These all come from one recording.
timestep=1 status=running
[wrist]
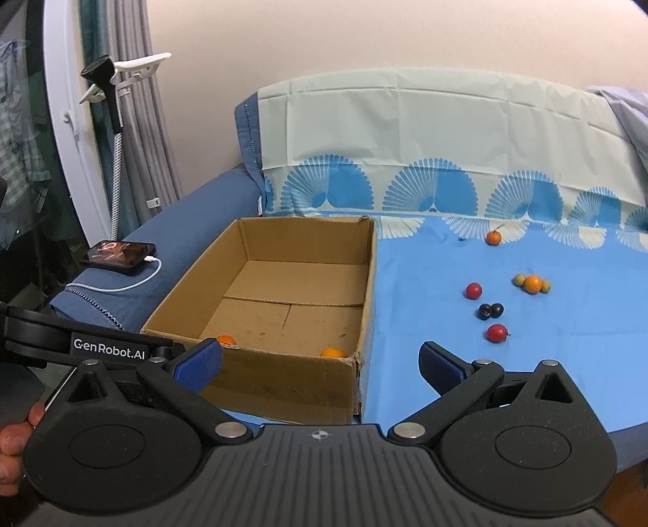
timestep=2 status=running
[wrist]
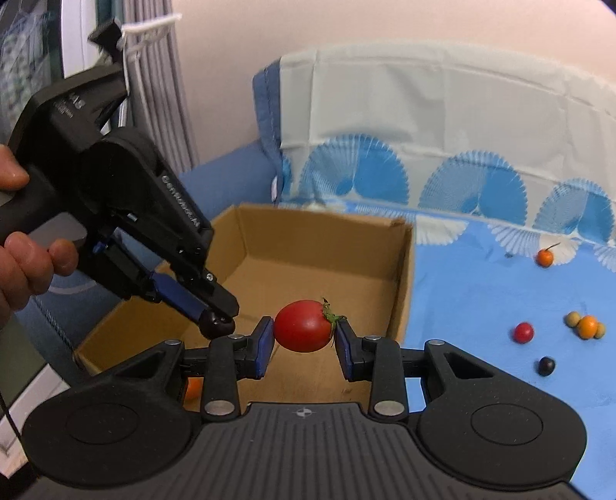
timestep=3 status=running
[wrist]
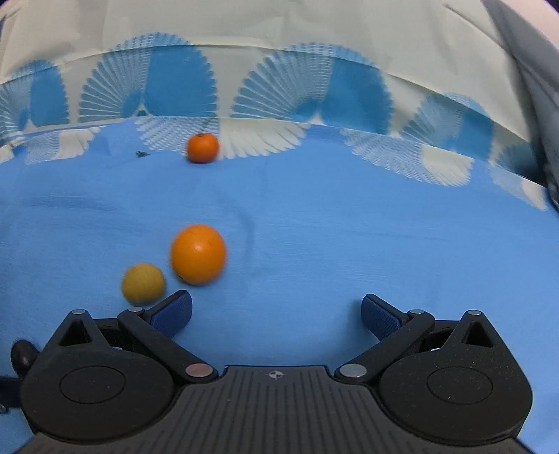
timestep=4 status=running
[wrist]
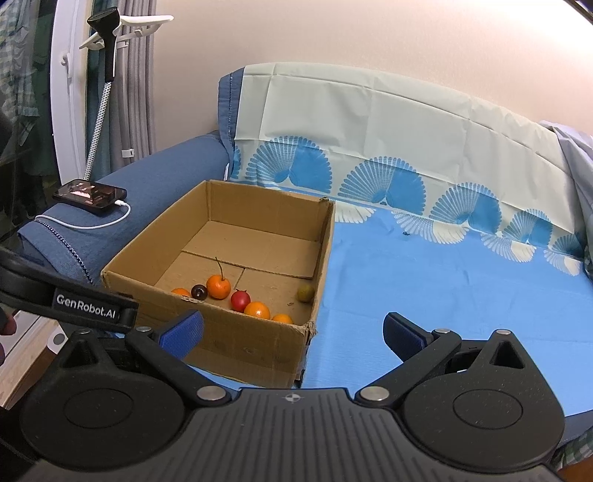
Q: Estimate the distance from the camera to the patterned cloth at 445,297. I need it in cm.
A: Close to 51.7 cm.
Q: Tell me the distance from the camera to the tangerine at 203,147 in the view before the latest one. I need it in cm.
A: 26.8 cm from the camera.
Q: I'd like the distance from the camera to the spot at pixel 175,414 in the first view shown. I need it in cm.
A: Close to 6.5 cm.
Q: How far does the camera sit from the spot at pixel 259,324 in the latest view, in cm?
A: Close to 27.8 cm.
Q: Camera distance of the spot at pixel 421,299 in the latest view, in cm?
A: Depth: 51.1 cm.
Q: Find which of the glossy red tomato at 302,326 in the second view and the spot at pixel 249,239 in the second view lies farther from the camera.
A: That's the spot at pixel 249,239 in the second view.
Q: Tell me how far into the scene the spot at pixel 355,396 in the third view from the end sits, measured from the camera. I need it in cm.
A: 27.5 cm from the camera.
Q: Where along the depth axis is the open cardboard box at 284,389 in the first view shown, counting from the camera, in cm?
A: 32.6 cm or so.
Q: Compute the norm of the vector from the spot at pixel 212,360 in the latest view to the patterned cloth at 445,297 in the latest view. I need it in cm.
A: Just about 46.5 cm.
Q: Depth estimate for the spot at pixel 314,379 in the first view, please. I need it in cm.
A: Roughly 30.6 cm from the viewpoint.
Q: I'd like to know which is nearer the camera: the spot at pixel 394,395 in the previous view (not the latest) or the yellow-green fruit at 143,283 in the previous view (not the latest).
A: Pretty sure it's the spot at pixel 394,395 in the previous view (not the latest).
